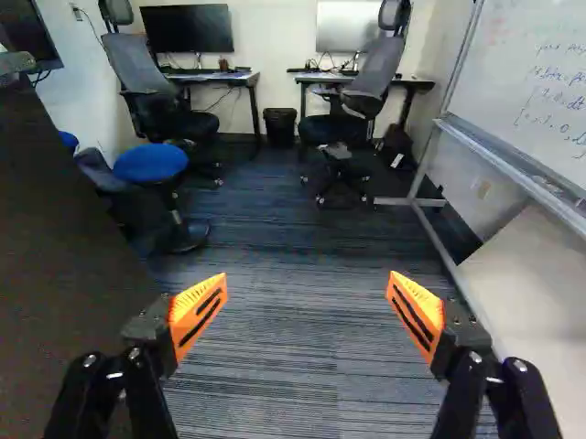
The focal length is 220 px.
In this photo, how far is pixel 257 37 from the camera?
7.194 feet

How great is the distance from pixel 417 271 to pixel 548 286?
0.543m

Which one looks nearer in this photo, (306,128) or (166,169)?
(166,169)

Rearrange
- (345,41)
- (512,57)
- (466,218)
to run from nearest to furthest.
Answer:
(512,57) → (466,218) → (345,41)

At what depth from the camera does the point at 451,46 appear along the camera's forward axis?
1.690 meters

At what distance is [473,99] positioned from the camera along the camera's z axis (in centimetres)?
102.5

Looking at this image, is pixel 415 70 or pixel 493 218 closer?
pixel 493 218

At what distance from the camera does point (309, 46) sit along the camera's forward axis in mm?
2203

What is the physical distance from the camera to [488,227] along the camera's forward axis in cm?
124.9

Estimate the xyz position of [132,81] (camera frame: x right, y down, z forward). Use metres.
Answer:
(-1.184, -1.024, 1.512)

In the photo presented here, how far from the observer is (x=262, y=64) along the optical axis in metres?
2.338

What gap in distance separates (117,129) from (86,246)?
2.188 m

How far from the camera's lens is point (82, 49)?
1.660 metres

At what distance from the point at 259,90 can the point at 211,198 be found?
59.60 inches

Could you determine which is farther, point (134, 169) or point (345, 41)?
point (345, 41)

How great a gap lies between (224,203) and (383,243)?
4.075ft

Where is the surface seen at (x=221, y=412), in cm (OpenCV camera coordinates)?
(-28.8, 66.4, 77.8)

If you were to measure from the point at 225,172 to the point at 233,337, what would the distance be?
5.449 feet

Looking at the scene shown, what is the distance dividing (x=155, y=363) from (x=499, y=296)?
1.321 m

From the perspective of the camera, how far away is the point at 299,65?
2318 millimetres

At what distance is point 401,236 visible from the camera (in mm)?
1489

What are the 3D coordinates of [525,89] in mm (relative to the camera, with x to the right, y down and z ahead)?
(804, -498, 759)

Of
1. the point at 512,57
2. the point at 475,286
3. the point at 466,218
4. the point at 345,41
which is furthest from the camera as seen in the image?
the point at 345,41
